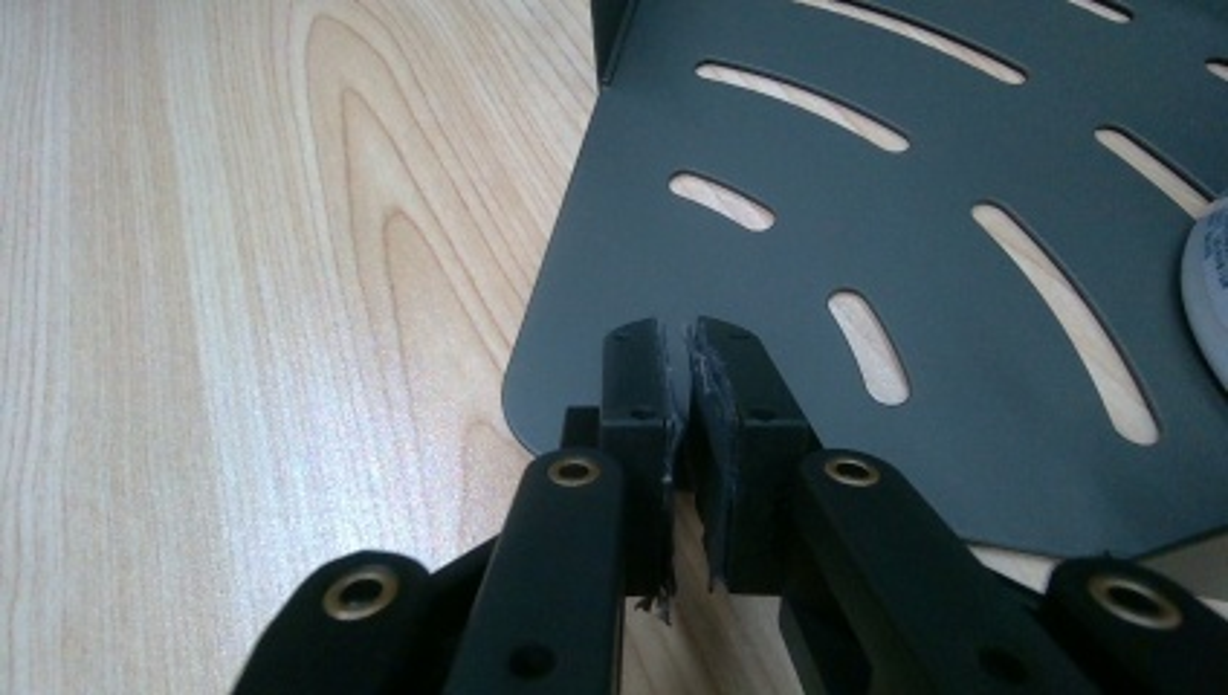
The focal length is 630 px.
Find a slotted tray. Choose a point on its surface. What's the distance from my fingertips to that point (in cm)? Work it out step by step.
Where the fingertips would meet: pixel (662, 395), depth ≈ 11.2 cm
Slotted tray: pixel (1000, 438), depth ≈ 10.9 cm
Forward = object depth - fingertip depth = 10.9 - 11.2 = -0.3 cm
Right of the fingertips ≈ 5.9 cm
Down from the fingertips ≈ 0.7 cm
Total distance = √(forward² + right² + down²) = √((-0.3)² + 5.9² + 0.7²) = 5.9 cm
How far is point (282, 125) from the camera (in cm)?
16.3
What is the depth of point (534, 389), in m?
0.119
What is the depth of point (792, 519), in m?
0.073
